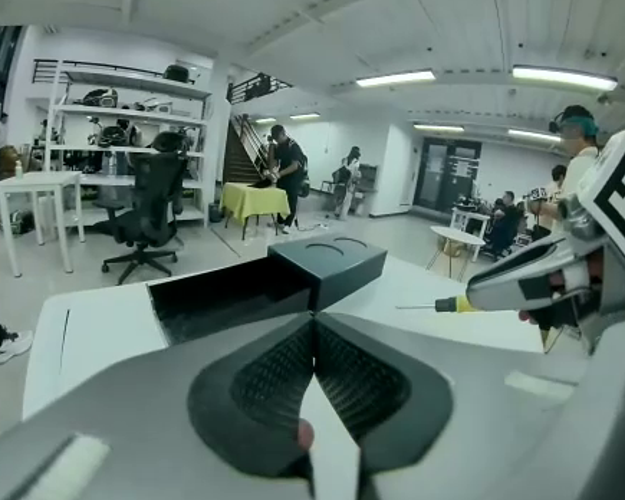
Pick the nearer of the surface at (x=174, y=250) and the surface at (x=384, y=315). The surface at (x=384, y=315)
Tell me the distance from the viewpoint to the surface at (x=288, y=118). About 5.81 metres
Estimate the distance between the camera and the surface at (x=339, y=13). About 1.41 metres
The surface at (x=187, y=252) vs the surface at (x=357, y=197): is the first one nearer the camera? Answer yes or no. Yes
In this picture, how far from the camera is the surface at (x=384, y=36)? About 1.84 metres
